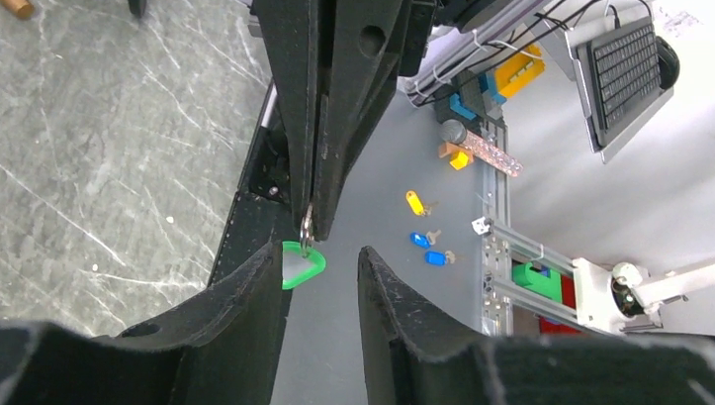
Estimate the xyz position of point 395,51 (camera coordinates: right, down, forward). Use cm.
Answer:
(1.5, -5.9, 16.8)

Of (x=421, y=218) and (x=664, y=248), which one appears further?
(x=664, y=248)

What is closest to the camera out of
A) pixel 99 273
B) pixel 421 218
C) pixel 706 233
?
pixel 99 273

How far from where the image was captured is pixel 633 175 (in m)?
1.40

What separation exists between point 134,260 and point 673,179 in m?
1.56

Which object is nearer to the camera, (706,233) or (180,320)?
(180,320)

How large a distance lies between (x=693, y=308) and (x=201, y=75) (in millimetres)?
1706

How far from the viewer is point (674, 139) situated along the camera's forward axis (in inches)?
48.29

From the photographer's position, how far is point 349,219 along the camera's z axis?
0.72 metres

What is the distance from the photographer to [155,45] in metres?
0.63

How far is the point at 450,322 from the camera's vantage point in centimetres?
8.4

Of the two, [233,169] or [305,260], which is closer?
[305,260]

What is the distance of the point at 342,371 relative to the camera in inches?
24.32

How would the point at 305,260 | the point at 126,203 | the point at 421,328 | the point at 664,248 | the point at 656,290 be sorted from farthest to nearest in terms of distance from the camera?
the point at 664,248 → the point at 656,290 → the point at 126,203 → the point at 305,260 → the point at 421,328

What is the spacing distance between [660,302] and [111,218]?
1.05 m

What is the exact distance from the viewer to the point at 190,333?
73 millimetres

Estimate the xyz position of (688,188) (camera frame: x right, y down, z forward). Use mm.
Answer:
(1074, -45, 1425)

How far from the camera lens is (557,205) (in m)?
1.60

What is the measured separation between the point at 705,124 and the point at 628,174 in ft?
0.88

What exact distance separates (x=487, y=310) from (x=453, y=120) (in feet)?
1.27

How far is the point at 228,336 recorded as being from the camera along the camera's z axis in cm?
7.7

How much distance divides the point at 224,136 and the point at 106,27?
22.7cm

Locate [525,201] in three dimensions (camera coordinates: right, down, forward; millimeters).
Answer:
(615, -4, 1596)
